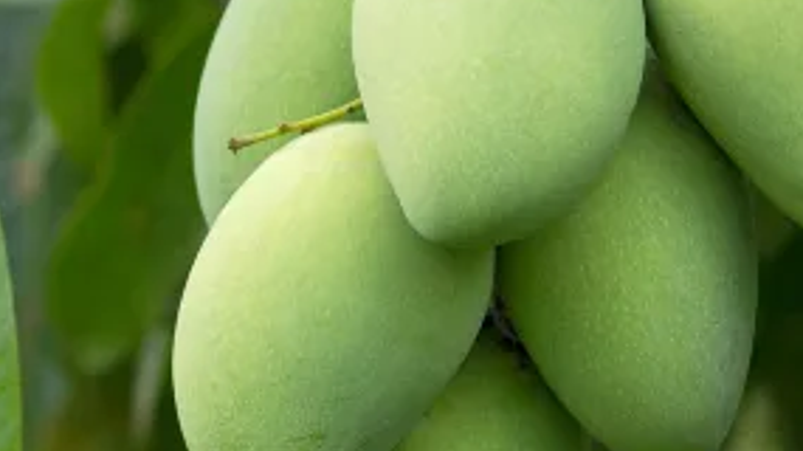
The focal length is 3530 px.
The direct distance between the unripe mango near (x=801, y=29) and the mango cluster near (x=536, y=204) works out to 79 millimeters.
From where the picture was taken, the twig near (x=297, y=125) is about 854 millimeters away.
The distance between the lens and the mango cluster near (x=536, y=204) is 786 millimeters.
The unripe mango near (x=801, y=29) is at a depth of 810 millimeters.
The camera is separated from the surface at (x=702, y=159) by 842 millimeters.
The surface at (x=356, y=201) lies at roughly 817 millimeters from the camera.
